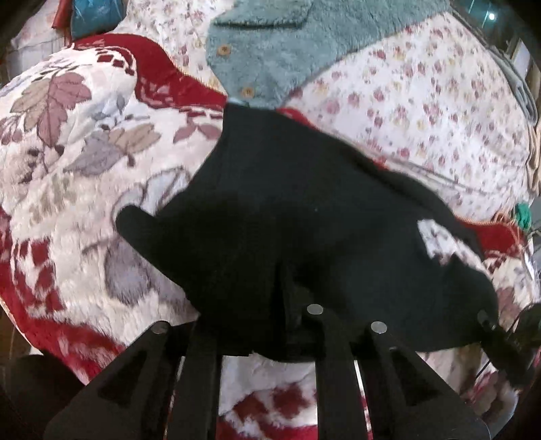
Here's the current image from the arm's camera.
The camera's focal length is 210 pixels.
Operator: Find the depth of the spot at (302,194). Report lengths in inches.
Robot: 7.7 inches
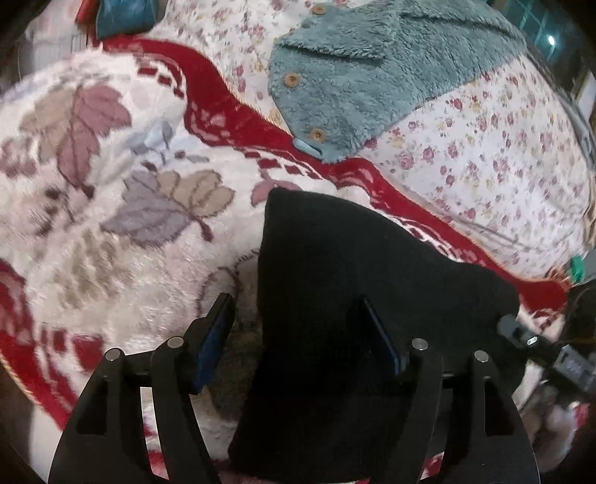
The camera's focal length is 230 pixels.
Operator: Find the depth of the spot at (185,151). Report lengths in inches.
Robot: 10.2 inches
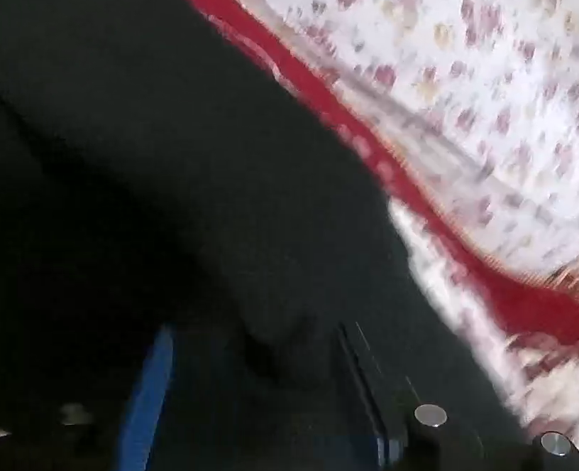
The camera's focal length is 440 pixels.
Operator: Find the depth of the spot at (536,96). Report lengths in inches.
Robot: 19.8 inches
